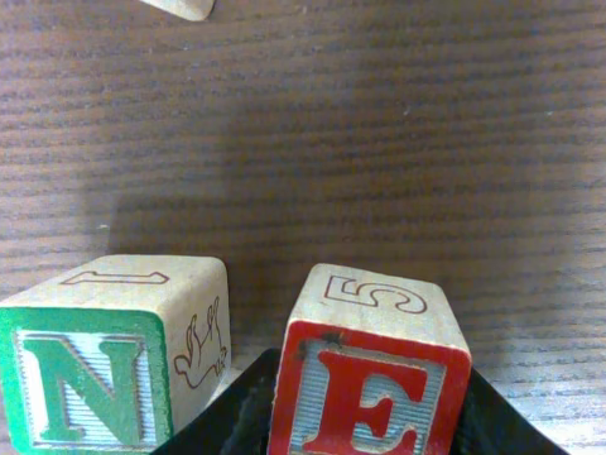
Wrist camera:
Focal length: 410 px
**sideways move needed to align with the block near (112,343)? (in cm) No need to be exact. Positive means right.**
-4

